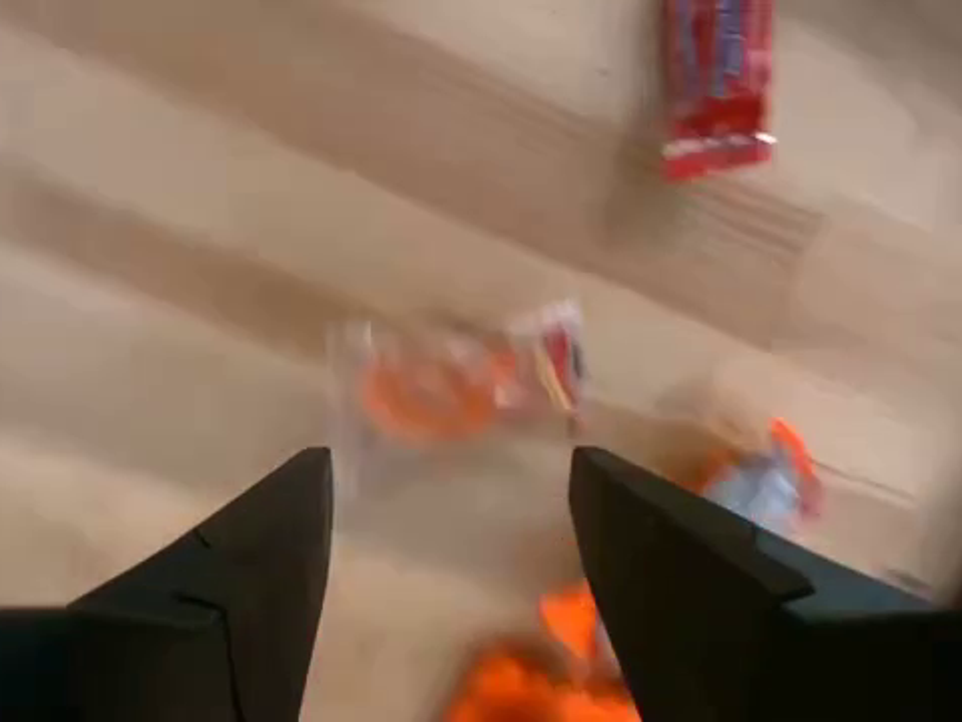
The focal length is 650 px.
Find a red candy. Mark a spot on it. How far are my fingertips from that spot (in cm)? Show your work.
Where the fingertips would meet: pixel (461, 474), depth ≈ 10.9 cm
Red candy: pixel (732, 83), depth ≈ 14.4 cm
Forward = object depth − fingertip depth = 14.4 − 10.9 = 3.5 cm
Right of the fingertips ≈ 6.4 cm
Down from the fingertips ≈ -8.1 cm
Straight-line distance = √(forward² + right² + down²) = √(3.5² + 6.4² + (-8.1)²) = 10.9 cm
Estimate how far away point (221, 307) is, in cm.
15.5
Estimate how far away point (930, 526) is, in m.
0.197
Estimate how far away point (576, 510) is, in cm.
10.4
